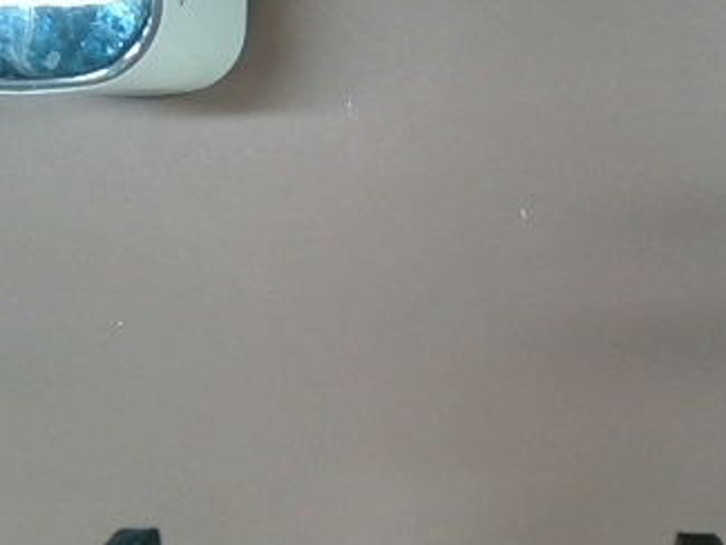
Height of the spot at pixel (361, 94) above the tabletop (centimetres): 0.0
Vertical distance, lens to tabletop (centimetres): 59.6
